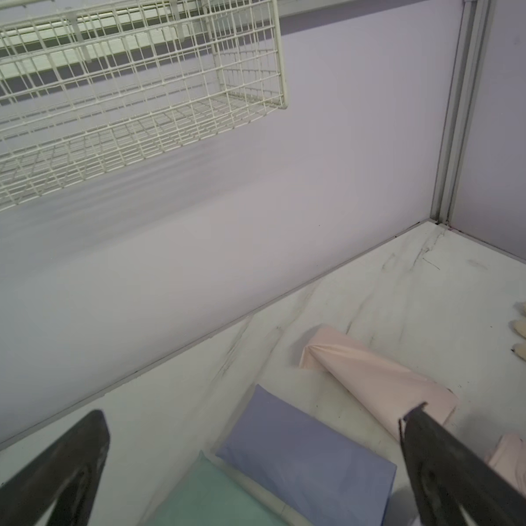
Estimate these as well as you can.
fingertips → the lilac sleeve at x=305, y=459: 0.254 meters.
